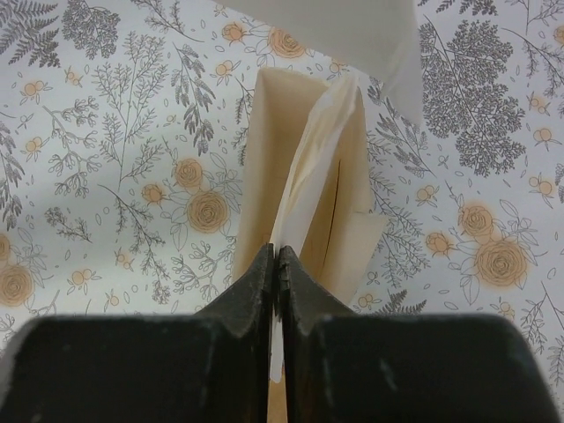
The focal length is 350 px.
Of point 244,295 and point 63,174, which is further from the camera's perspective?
point 63,174

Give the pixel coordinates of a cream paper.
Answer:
(317, 150)

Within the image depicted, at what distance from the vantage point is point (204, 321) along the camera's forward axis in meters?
0.03

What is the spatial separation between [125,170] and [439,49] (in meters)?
0.32

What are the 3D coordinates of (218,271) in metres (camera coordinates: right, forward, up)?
(-0.056, 0.317, -0.054)

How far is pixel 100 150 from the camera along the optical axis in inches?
13.07

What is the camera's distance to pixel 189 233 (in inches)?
12.63

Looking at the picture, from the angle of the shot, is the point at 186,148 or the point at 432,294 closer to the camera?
the point at 432,294

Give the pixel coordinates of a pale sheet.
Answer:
(344, 26)

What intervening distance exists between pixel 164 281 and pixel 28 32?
0.29 metres

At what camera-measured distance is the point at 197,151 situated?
32.5cm

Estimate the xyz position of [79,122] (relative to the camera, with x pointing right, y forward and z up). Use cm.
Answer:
(-19.7, 33.5, 8.8)

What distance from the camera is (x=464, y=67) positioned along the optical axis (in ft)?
1.03

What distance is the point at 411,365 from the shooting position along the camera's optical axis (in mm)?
31

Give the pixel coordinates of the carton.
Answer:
(264,150)

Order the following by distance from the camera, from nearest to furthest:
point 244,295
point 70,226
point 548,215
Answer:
point 244,295
point 548,215
point 70,226

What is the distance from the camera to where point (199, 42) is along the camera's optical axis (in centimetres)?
33.2

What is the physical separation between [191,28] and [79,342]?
0.36 metres

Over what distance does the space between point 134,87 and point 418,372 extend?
36.6 centimetres

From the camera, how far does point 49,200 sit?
33.2 centimetres
